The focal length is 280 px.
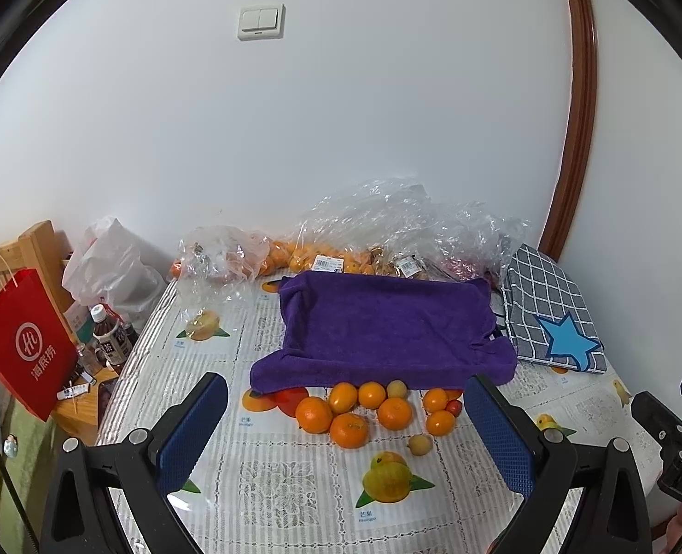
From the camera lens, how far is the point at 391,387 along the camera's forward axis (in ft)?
1.059

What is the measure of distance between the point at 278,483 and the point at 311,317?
262mm

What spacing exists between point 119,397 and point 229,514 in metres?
0.224

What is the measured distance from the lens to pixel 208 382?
0.094 metres

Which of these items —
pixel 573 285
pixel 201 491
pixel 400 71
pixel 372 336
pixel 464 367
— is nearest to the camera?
pixel 201 491

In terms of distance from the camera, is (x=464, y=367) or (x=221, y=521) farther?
(x=464, y=367)

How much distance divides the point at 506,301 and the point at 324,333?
0.351 metres

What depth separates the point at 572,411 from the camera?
0.293m

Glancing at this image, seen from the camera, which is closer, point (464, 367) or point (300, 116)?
point (464, 367)

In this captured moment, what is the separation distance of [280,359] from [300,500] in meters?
0.167

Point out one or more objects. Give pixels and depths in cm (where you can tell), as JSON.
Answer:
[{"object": "purple towel-lined tray", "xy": [380, 330], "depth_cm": 43.2}, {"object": "small red fruit", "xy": [453, 407], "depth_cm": 30.1}, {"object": "red paper bag", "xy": [25, 348]}]

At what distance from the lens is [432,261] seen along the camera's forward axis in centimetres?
54.9

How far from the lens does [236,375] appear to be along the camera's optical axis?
13.38 inches

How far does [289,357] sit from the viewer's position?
0.330 metres

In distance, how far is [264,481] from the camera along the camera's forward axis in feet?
0.736

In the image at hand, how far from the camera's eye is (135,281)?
493mm

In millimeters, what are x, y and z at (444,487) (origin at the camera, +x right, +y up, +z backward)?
(110, -223, -226)

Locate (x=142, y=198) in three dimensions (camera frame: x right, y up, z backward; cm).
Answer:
(-47.5, 19.6, -53.9)
